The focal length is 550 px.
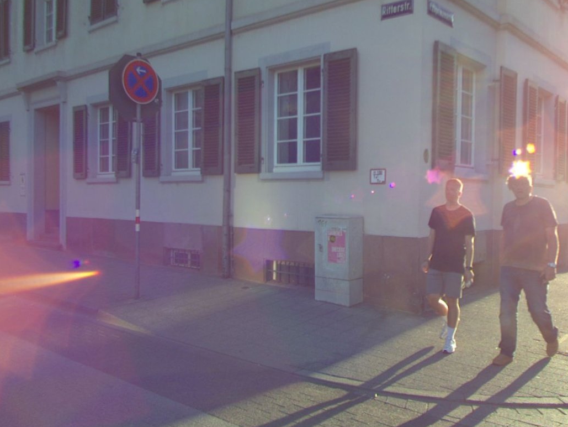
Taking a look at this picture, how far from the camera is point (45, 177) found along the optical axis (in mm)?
14796

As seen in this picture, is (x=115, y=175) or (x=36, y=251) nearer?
(x=115, y=175)

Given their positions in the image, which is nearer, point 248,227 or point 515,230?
point 515,230

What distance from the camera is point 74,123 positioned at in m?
12.7

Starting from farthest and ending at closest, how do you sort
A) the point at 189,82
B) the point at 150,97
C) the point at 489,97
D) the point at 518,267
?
the point at 189,82 → the point at 489,97 → the point at 150,97 → the point at 518,267

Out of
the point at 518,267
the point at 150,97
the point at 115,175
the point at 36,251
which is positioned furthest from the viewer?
the point at 36,251

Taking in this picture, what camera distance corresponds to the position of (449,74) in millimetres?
7171

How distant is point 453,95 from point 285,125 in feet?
9.61

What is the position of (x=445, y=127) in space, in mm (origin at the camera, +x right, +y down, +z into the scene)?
(2126, -1099, 7154)

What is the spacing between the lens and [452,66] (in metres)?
7.22

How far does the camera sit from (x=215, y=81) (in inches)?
368

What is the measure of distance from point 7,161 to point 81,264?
6112 mm

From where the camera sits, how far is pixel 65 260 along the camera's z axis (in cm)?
1174

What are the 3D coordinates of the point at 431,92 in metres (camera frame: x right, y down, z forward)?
(1.88, -1.49, 6.92)

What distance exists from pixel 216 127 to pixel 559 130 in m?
6.69

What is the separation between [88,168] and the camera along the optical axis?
12.5 metres

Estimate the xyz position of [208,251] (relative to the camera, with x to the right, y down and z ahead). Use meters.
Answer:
(-1.31, 0.65, 9.65)

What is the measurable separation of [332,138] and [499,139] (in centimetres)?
291

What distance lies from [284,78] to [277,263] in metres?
2.95

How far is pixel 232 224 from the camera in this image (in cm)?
922

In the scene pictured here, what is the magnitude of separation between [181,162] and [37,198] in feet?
19.1

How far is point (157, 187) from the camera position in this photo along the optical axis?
10.6 m

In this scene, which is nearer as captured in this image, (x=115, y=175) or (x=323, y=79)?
(x=323, y=79)
